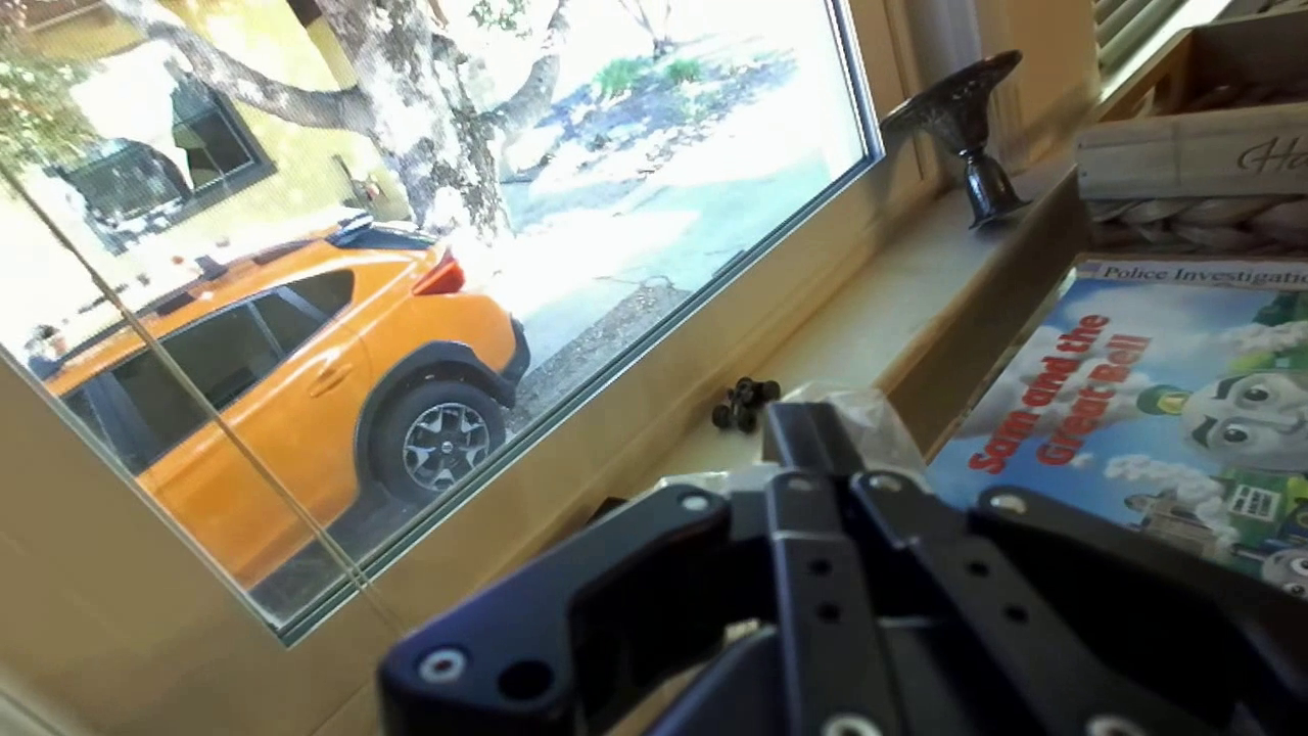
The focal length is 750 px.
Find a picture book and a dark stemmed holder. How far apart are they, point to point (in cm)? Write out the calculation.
Picture book: at (1104, 409), depth ≈ 35.2 cm
Dark stemmed holder: at (984, 184), depth ≈ 48.6 cm
Gap in the image plane ≈ 13.9 cm
Depth gap = 48.6 − 35.2 = 13.4 cm
Distance = √(gap in the image plane² + depth gap²) = √(13.9² + 13.4²) = 19.3 cm
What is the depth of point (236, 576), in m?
0.32
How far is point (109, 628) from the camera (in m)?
0.28
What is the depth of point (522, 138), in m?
0.40
